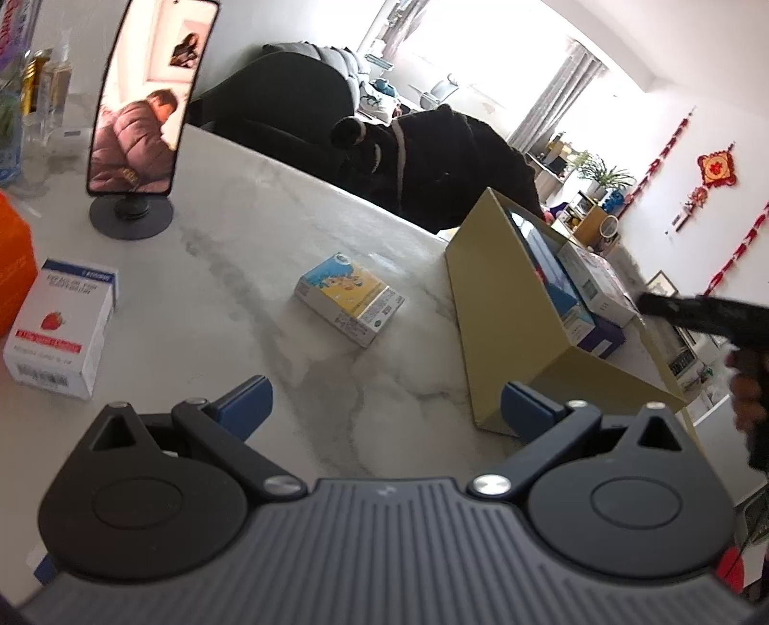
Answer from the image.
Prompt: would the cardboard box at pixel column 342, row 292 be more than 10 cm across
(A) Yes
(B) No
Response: (B) No

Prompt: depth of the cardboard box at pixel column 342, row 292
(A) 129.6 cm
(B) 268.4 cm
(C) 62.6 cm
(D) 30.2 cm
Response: (D) 30.2 cm

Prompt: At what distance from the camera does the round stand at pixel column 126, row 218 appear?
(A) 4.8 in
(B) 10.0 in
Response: (B) 10.0 in

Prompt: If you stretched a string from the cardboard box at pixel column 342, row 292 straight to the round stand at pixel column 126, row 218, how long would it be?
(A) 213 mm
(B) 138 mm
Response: (A) 213 mm

